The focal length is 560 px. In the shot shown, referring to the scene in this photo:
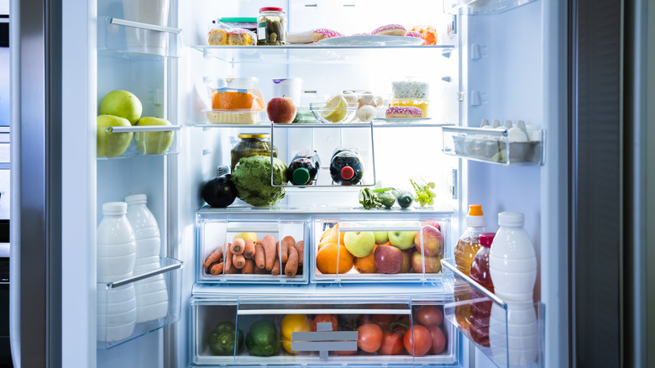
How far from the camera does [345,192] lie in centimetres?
233

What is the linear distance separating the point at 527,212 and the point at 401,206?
641mm

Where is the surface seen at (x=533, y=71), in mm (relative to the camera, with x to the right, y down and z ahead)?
(499, -271, 1347)

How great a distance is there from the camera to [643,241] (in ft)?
3.46

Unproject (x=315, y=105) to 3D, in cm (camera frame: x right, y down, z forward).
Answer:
(-4, -28, 198)

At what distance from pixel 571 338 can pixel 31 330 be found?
1134 mm

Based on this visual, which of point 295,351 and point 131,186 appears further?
point 295,351

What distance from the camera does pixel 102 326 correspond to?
4.30 feet

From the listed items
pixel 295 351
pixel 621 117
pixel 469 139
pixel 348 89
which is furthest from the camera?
pixel 348 89

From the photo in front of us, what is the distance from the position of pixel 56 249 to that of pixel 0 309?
2.02 feet

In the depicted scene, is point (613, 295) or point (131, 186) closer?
point (613, 295)

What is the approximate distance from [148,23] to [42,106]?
423mm

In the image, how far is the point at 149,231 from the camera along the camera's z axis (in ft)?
4.91

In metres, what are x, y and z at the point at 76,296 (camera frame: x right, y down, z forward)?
(-0.55, 0.25, 1.23)

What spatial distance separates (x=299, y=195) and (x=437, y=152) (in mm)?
593

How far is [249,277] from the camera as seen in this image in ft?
6.52

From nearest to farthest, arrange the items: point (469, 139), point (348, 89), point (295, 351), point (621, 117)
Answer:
point (621, 117)
point (469, 139)
point (295, 351)
point (348, 89)

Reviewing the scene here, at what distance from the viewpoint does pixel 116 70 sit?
1.52 metres

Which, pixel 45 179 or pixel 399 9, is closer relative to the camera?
pixel 45 179

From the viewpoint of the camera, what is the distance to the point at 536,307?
1.36 metres

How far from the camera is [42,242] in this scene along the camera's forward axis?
119cm

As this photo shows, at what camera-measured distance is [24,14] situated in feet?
3.81

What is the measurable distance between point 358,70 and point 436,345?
112 cm
